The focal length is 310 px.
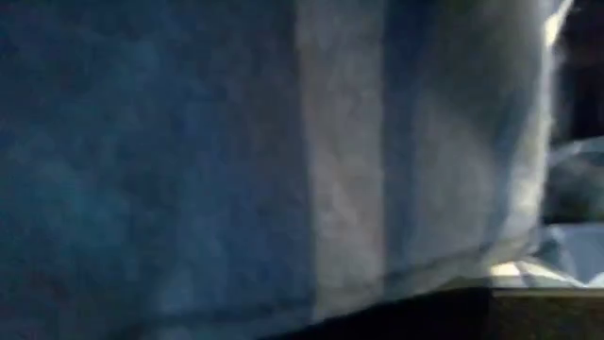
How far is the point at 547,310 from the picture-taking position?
0.036 m
